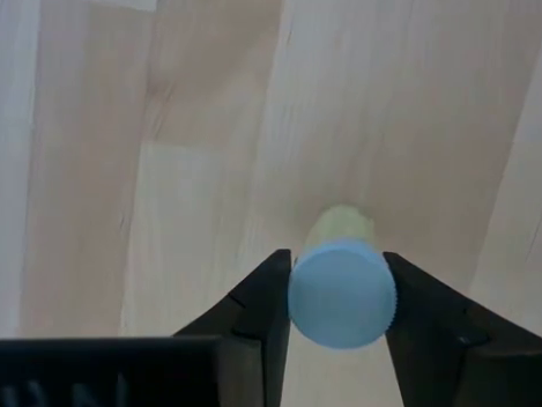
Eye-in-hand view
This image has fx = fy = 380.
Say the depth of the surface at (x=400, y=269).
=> The camera is separated from the surface at (x=400, y=269) by 88 mm.
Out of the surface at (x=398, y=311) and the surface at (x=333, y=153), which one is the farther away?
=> From the camera's viewpoint, the farther of the surface at (x=398, y=311) and the surface at (x=333, y=153) is the surface at (x=333, y=153).
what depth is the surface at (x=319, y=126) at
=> The estimated depth of the surface at (x=319, y=126) from the camera is 139 mm.
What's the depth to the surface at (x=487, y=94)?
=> The camera's distance to the surface at (x=487, y=94) comes out to 126 mm.
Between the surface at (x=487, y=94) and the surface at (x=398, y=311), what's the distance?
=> distance from the surface at (x=487, y=94) to the surface at (x=398, y=311) is roughly 90 mm
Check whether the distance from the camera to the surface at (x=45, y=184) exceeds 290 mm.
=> no
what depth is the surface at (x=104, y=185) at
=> The photo places the surface at (x=104, y=185) at a depth of 161 mm.
